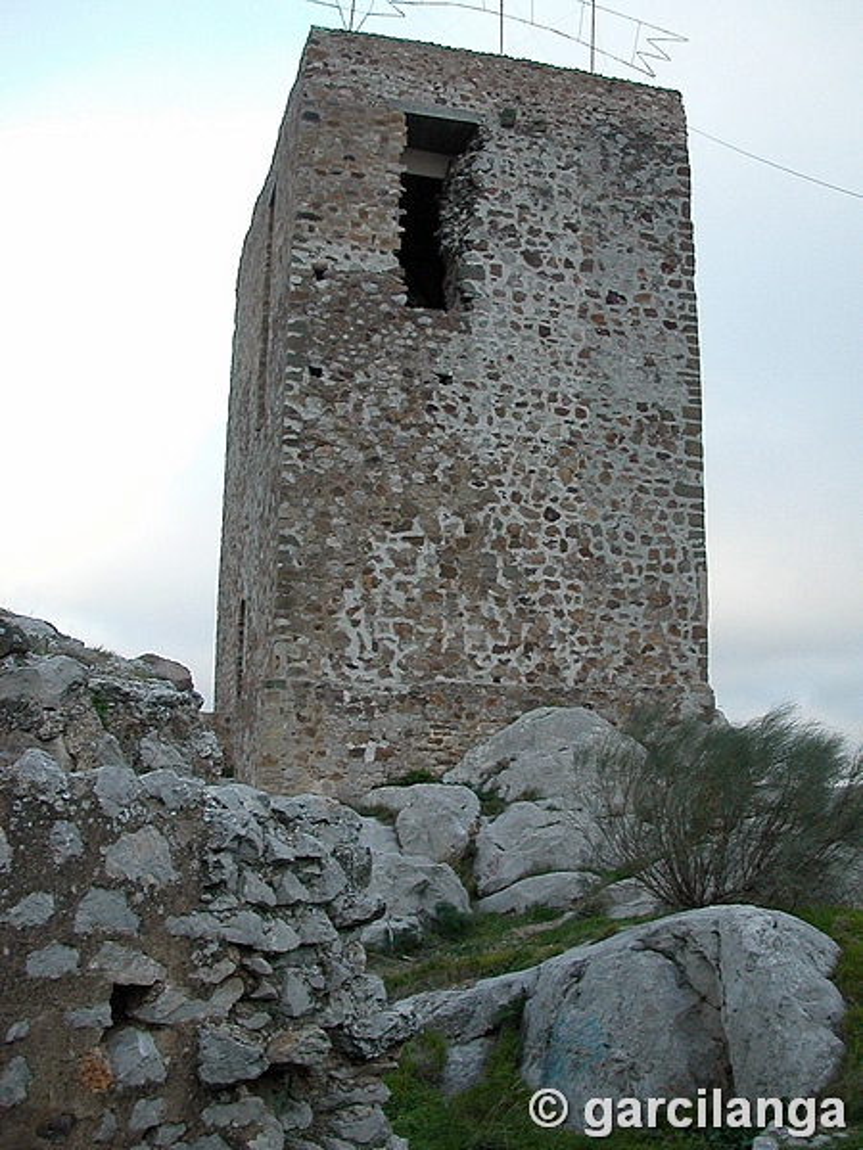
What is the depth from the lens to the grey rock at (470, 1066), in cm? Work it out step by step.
Opposite edges: (471, 1040), (453, 1094)
Real size across the line of sight ≈ 28.2 cm
Size in pixels = √((471 - 453)² + (1094 - 1040)²) = 57 px
Focal length ≈ 1330 px
Distance = focal length · real size / size in pixels = 1330 · 28.2 / 57 = 658.0 cm
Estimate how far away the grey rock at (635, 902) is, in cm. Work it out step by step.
Opposite edges: (603, 900), (658, 901)
Real size across the line of sight ≈ 35.6 cm
Size in pixels = √((658 - 603)² + (901 - 900)²) = 55 px
Distance = focal length · real size / size in pixels = 1330 · 35.6 / 55 = 860.9 cm
